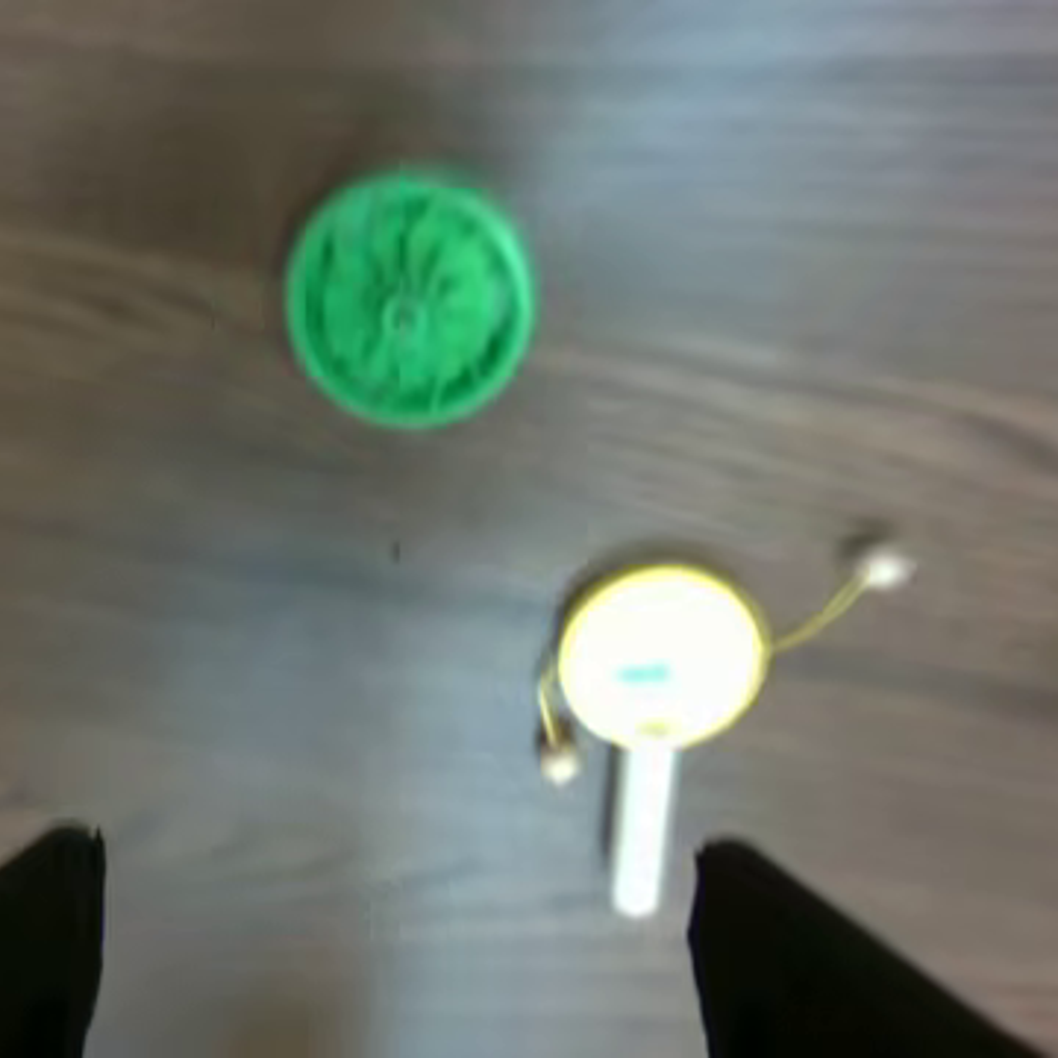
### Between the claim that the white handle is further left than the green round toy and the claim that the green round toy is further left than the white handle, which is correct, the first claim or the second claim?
the second claim

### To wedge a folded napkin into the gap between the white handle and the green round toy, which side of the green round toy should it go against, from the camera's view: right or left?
right

